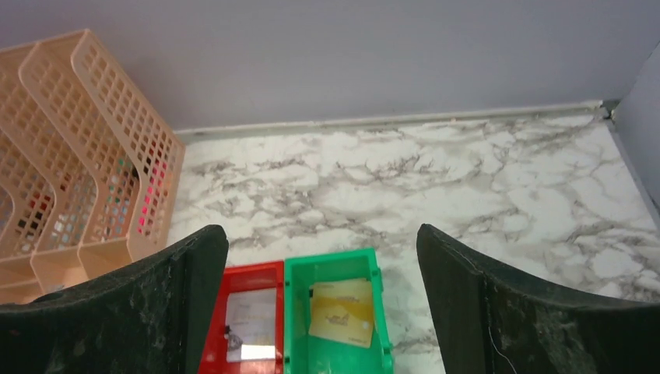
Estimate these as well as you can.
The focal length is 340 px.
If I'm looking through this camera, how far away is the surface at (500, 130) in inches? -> Roughly 23.6 in
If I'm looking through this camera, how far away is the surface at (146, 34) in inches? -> Roughly 21.8 in
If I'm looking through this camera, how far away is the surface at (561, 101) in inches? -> Roughly 23.8 in
